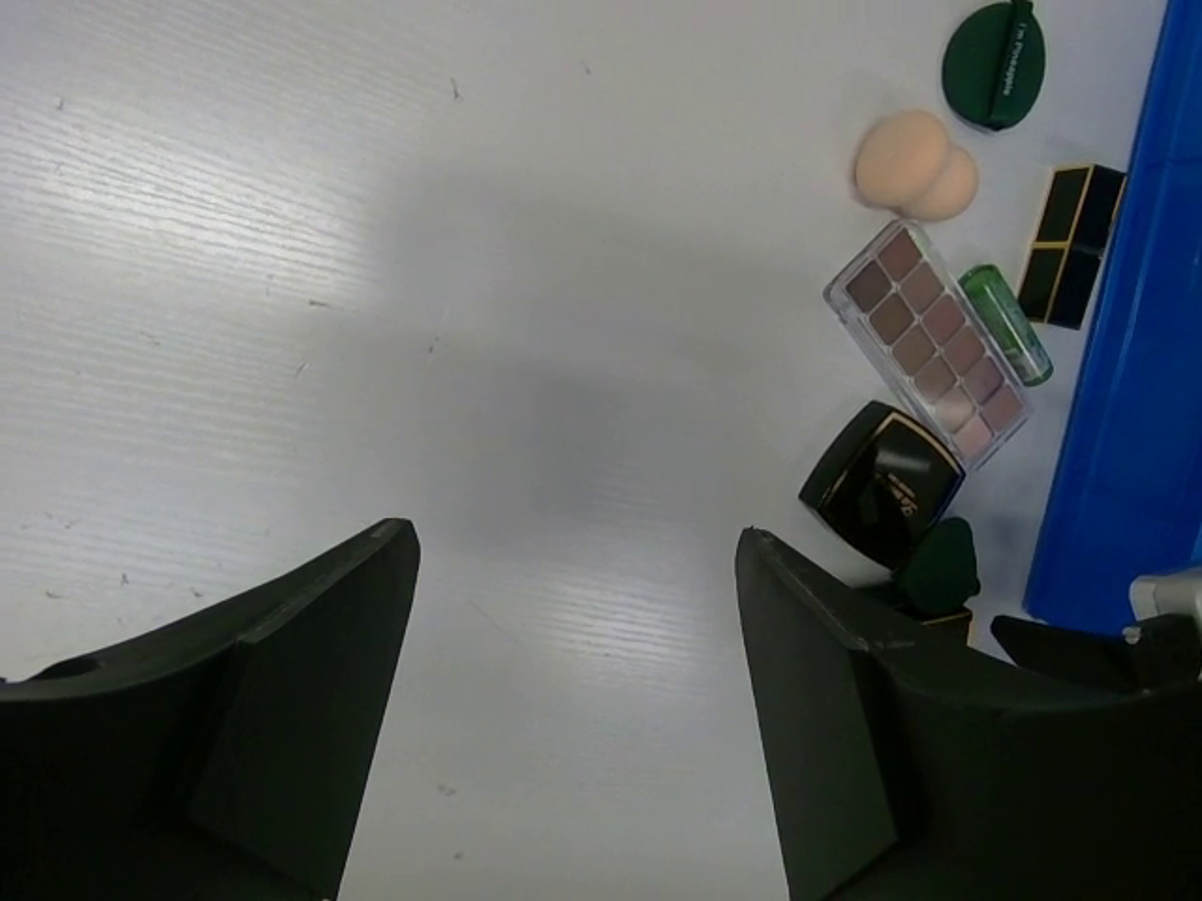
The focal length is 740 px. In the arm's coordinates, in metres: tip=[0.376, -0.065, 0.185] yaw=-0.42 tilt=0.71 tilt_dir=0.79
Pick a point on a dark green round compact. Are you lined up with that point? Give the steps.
Dark green round compact: pixel (996, 61)
Going straight down, the gripper lands at: (471, 407)
Error right in the picture ≈ 0.234 m
Error up in the picture ≈ 0.148 m
Picture right, in the arm's axes = (cos(yaw), sin(yaw)) = (cos(-0.42), sin(-0.42)) = (0.913, -0.408)
Picture up, in the arm's axes = (-sin(yaw), cos(yaw)) = (0.408, 0.913)
Move = error right · picture right + error up · picture up = 0.234 · (0.913, -0.408) + 0.148 · (0.408, 0.913) = (0.274, 0.040) m
Target = tip + move = (0.376, -0.065) + (0.274, 0.040) = (0.650, -0.025) m
Distance to move = √(0.274² + 0.040²) = 0.277 m
Lined up (within 0.02 m)? 0.277 ≥ 0.02, so no
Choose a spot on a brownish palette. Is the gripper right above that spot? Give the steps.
Brownish palette: pixel (898, 301)
Going straight down, the gripper lands at: (471, 407)
Error right in the picture ≈ 0.199 m
Error up in the picture ≈ 0.044 m
Picture right, in the arm's axes = (cos(yaw), sin(yaw)) = (cos(-0.42), sin(-0.42)) = (0.913, -0.408)
Picture up, in the arm's axes = (-sin(yaw), cos(yaw)) = (0.408, 0.913)
Move = error right · picture right + error up · picture up = 0.199 · (0.913, -0.408) + 0.044 · (0.408, 0.913) = (0.200, -0.041) m
Target = tip + move = (0.376, -0.065) + (0.200, -0.041) = (0.576, -0.106) m
Distance to move = √(0.200² + (-0.041)²) = 0.204 m
Lined up (within 0.02 m)? 0.204 ≥ 0.02, so no
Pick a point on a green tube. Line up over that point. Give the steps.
Green tube: pixel (983, 282)
Going straight down, the gripper lands at: (471, 407)
Error right in the picture ≈ 0.240 m
Error up in the picture ≈ 0.053 m
Picture right, in the arm's axes = (cos(yaw), sin(yaw)) = (cos(-0.42), sin(-0.42)) = (0.913, -0.408)
Picture up, in the arm's axes = (-sin(yaw), cos(yaw)) = (0.408, 0.913)
Move = error right · picture right + error up · picture up = 0.240 · (0.913, -0.408) + 0.053 · (0.408, 0.913) = (0.241, -0.050) m
Target = tip + move = (0.376, -0.065) + (0.241, -0.050) = (0.617, -0.115) m
Distance to move = √(0.241² + (-0.050)²) = 0.246 m
Lined up to begin with (within 0.02 m)? 0.246 ≥ 0.02, so no
